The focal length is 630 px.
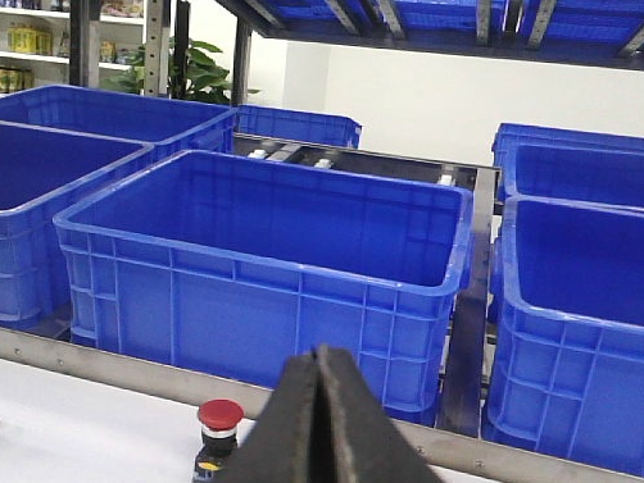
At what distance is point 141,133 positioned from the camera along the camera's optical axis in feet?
4.294

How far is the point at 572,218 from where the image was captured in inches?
32.42

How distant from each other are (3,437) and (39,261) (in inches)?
8.54

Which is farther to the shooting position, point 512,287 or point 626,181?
point 626,181

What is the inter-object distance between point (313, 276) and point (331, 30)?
2077 millimetres

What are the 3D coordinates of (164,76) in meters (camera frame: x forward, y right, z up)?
(1.876, -0.471, 0.496)

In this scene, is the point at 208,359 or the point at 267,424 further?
the point at 208,359

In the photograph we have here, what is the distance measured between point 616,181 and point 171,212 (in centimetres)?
74.6

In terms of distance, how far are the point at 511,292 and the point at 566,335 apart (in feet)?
0.191

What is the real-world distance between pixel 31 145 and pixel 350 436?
3.500 feet

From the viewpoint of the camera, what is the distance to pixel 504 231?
0.728 m

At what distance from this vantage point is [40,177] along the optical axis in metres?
1.032

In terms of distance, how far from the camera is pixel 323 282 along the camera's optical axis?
0.604 m

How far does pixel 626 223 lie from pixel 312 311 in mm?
445

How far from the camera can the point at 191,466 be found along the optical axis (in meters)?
0.583

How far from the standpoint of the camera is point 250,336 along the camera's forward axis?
655 millimetres

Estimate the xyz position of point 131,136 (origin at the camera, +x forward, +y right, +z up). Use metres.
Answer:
(1.317, -0.401, 0.221)

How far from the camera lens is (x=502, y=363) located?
2.003ft

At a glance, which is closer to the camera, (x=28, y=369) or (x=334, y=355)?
(x=334, y=355)

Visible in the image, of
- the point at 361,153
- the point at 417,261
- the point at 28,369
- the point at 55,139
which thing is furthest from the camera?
the point at 361,153

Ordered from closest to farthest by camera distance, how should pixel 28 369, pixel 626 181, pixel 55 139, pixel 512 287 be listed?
pixel 512 287 < pixel 28 369 < pixel 55 139 < pixel 626 181

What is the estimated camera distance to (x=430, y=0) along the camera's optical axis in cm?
195.6

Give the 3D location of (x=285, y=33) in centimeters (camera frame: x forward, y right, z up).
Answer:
(253.1, -14.8, 83.7)
